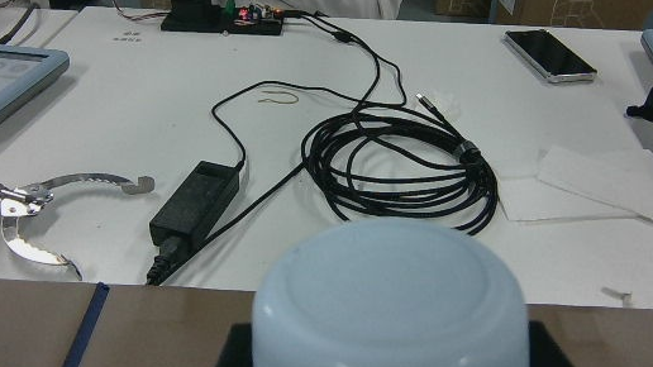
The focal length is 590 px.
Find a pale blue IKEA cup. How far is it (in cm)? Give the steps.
Location: (391, 324)
Endpoints: (252, 330), (528, 330)
Span in the image = 528 - 252 = 276 px
True span: about 5.6 cm
Depth = focal length * true span / span in the image = 590 * 5.6 / 276 = 12.0 cm
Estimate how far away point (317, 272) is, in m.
0.127
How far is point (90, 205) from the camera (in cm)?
61.4
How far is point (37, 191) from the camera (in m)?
0.600
